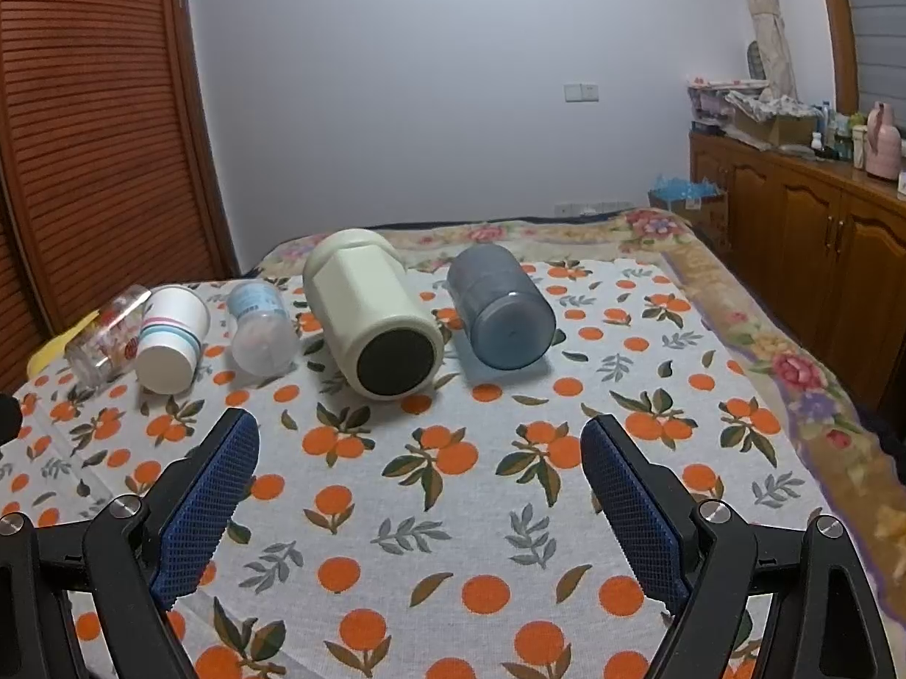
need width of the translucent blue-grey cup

5.7cm

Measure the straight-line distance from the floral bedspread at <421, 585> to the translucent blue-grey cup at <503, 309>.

18.3cm

